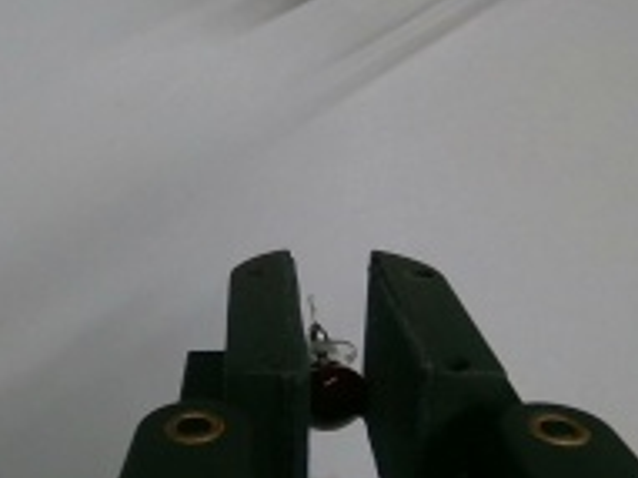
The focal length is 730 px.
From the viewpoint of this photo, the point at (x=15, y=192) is 20 centimetres away.
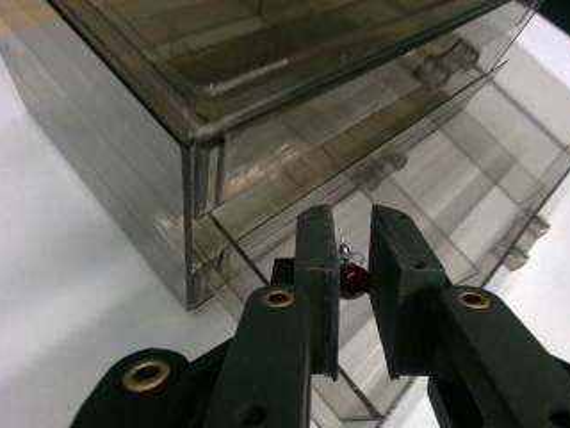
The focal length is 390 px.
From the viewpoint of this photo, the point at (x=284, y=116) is 10 centimetres away.
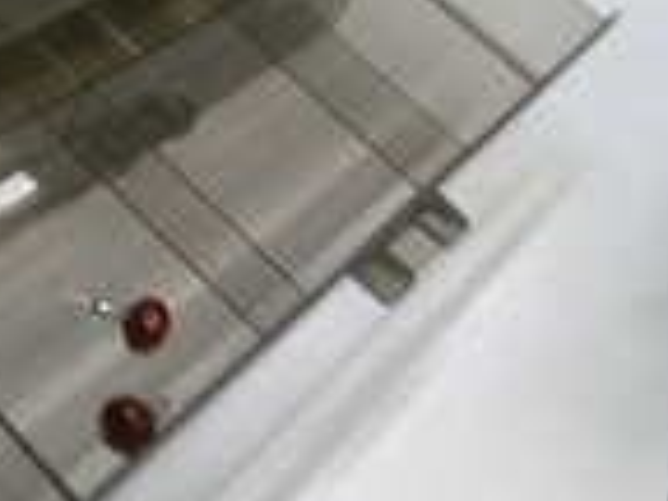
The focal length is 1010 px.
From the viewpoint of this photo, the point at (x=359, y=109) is 34 centimetres away.
